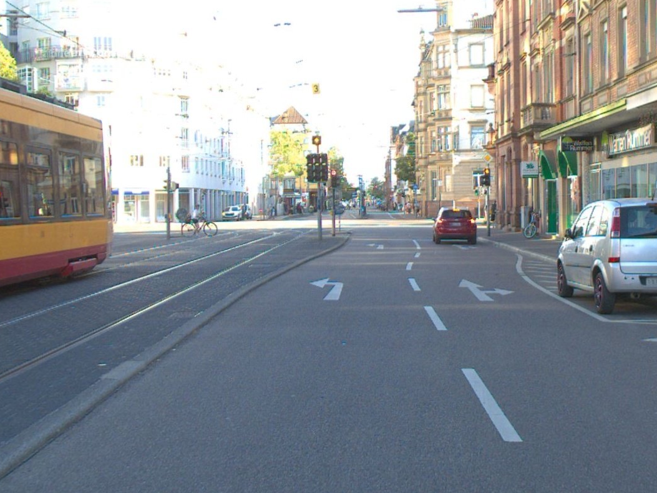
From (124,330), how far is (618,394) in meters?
6.13

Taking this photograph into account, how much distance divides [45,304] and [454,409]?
31.4ft

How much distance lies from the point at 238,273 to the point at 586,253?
8.58m

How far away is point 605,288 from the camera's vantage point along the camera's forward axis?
14335 millimetres

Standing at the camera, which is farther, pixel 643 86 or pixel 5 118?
pixel 643 86

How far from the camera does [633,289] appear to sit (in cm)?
1421

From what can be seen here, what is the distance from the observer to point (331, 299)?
1631 centimetres

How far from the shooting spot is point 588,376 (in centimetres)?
900

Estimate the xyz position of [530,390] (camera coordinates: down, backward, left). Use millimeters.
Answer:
(1145, -8298, -1675)

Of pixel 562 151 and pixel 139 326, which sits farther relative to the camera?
pixel 562 151

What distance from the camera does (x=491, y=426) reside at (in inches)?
272

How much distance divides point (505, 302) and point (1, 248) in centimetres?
787

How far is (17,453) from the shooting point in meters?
6.15

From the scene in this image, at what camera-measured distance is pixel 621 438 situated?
6.66 m

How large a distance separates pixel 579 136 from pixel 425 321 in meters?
21.2

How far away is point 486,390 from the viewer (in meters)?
8.29

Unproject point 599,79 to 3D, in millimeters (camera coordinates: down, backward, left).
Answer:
(-5337, -33034, -9080)

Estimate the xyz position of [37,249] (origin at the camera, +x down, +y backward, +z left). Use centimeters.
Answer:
(4, -1784, 497)

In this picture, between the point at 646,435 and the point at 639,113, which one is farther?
the point at 639,113

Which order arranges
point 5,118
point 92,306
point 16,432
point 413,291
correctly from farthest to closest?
point 413,291
point 5,118
point 92,306
point 16,432

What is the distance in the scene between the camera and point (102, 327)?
12.7m

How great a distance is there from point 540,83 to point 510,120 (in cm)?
755

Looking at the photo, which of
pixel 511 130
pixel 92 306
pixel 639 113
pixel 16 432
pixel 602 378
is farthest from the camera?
pixel 511 130
